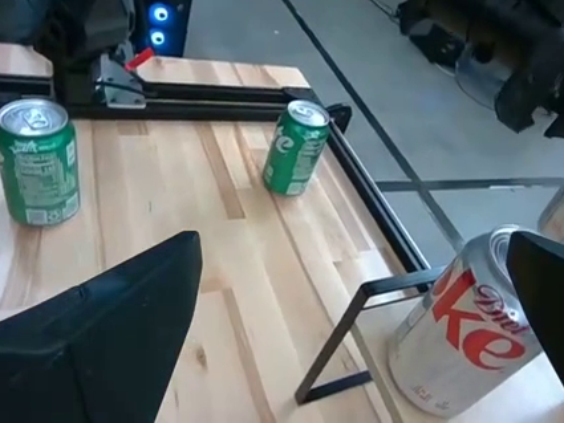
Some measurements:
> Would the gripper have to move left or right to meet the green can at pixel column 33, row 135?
Left
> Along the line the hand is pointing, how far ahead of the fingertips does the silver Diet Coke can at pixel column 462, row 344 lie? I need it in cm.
8.7 cm
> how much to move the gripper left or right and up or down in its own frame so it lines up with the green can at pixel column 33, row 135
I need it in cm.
Left 26.4 cm; down 3.9 cm
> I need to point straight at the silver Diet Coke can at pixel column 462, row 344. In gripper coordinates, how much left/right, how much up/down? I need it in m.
Right 0.062 m; down 0.106 m
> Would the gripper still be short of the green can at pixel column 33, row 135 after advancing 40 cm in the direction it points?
No
